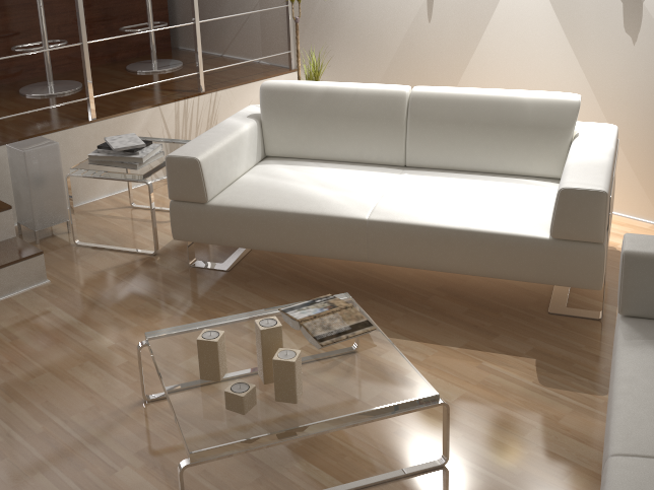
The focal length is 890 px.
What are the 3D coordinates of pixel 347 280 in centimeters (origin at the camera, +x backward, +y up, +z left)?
(-387, -15, -9)

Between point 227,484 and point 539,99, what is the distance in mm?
2090

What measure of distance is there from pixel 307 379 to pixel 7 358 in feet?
4.30

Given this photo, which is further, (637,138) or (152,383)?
(637,138)

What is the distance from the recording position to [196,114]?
524cm

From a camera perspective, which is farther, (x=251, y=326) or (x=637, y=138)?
(x=637, y=138)

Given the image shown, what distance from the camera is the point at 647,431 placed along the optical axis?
7.19 ft

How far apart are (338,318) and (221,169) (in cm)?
115

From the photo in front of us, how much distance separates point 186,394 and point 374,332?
66cm

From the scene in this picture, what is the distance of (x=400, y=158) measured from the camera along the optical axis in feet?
13.1

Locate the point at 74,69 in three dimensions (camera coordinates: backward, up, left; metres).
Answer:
(-5.98, 1.21, 1.74)

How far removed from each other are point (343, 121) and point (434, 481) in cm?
188

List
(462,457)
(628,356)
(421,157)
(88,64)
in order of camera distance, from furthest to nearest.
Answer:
(88,64) > (421,157) > (462,457) > (628,356)

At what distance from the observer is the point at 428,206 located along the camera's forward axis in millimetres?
3552

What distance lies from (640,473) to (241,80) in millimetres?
3946

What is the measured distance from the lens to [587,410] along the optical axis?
9.71ft

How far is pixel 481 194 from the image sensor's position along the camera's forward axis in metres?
3.65

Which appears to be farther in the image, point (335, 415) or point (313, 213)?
point (313, 213)

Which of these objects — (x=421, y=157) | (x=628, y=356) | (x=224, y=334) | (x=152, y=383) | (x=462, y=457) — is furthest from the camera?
(x=421, y=157)

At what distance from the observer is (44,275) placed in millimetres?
3923

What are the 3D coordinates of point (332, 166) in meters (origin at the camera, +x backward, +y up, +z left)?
(-4.04, 0.36, -0.03)

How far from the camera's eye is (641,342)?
2571 millimetres

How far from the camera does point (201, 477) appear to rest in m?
2.70
